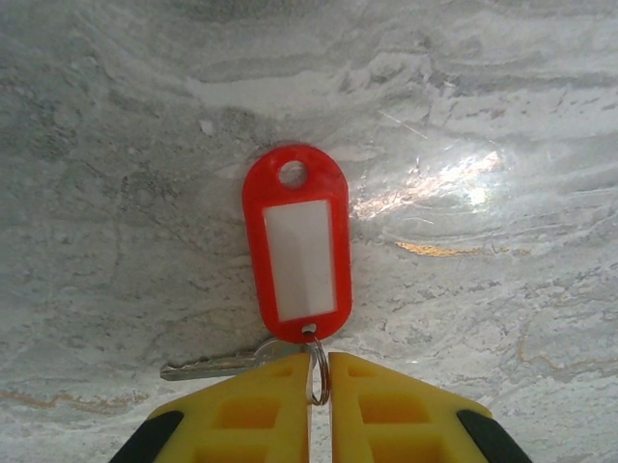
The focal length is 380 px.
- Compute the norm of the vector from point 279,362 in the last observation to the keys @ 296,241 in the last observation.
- 27 millimetres
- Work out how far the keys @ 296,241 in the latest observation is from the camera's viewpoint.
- 85 millimetres
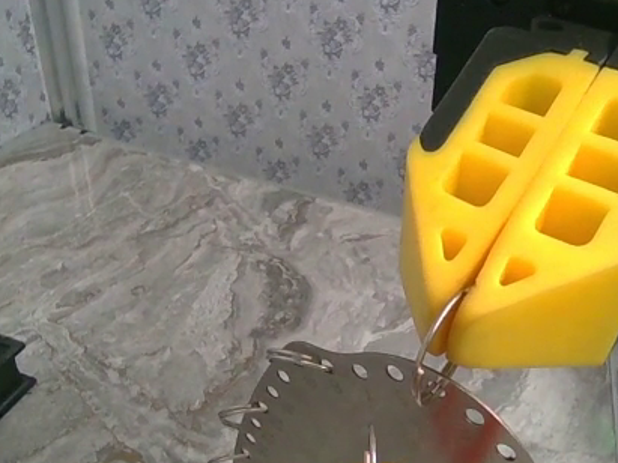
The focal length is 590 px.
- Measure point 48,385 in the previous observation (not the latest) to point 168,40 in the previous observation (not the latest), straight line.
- 86 millimetres
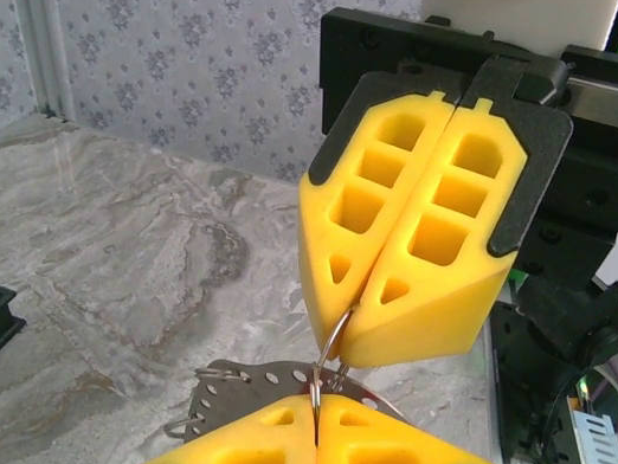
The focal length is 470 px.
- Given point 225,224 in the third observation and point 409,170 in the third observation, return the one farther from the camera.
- point 225,224 in the third observation
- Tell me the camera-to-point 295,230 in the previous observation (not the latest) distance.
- 657 millimetres
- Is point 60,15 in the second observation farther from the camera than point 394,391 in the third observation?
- yes
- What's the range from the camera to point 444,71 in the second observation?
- 164 millimetres
